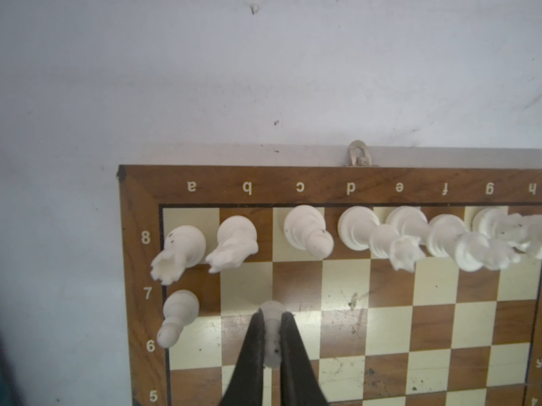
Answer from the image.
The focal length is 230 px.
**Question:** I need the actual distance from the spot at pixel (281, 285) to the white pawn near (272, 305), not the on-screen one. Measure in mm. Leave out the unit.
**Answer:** 14

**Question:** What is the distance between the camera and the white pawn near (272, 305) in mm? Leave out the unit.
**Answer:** 103

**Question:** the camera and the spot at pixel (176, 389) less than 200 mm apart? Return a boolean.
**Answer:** true

